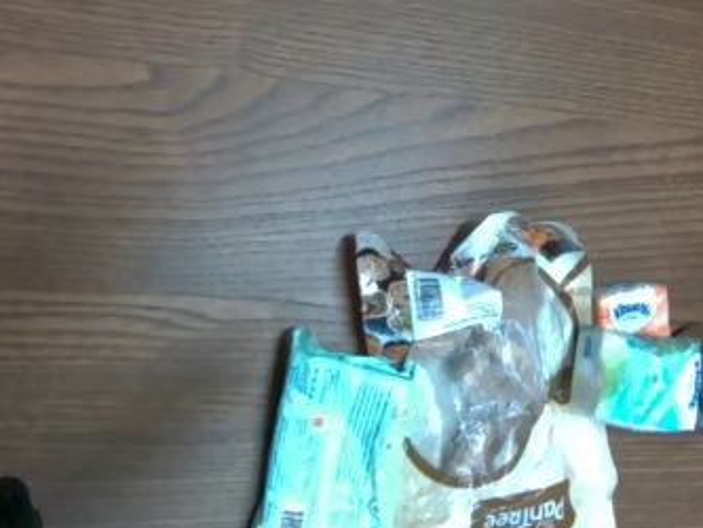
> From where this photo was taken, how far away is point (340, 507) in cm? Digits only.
36.5
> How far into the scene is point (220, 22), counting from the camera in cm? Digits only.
38.3
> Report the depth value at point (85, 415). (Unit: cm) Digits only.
35.9
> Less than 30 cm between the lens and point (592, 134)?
No
